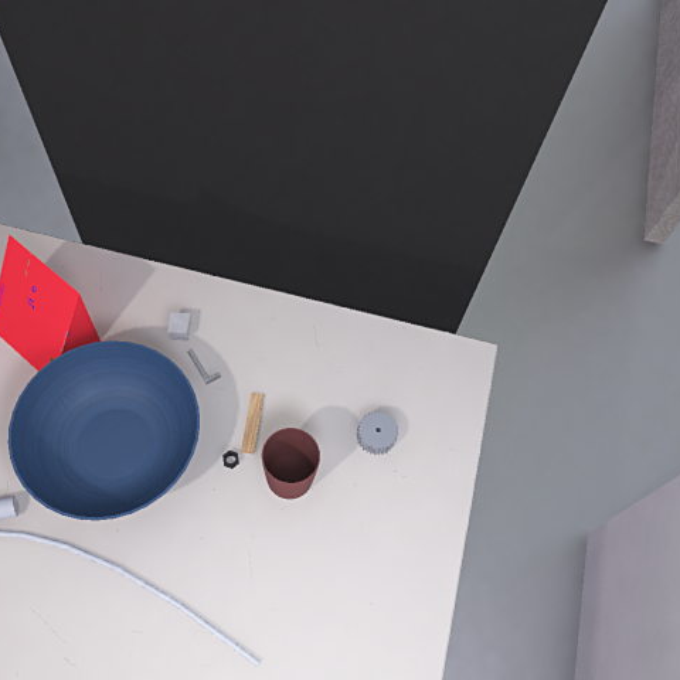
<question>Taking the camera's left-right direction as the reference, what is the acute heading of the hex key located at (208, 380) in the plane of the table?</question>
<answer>57°.</answer>
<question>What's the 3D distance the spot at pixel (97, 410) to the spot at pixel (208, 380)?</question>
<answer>12.6 centimeters.</answer>
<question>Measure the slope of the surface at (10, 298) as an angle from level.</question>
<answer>56°.</answer>
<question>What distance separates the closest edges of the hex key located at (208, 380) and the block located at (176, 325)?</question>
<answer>1.3 centimeters.</answer>
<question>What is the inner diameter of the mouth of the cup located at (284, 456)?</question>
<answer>5.5 centimeters.</answer>
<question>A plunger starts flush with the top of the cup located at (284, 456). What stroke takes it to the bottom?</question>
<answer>6.6 centimeters.</answer>
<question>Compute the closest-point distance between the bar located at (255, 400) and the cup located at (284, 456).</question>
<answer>2.0 centimeters.</answer>
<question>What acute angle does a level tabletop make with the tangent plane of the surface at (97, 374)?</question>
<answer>48°.</answer>
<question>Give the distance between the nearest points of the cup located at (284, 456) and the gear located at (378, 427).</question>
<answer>5.6 centimeters.</answer>
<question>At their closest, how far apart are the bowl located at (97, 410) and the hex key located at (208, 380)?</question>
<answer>4.3 centimeters.</answer>
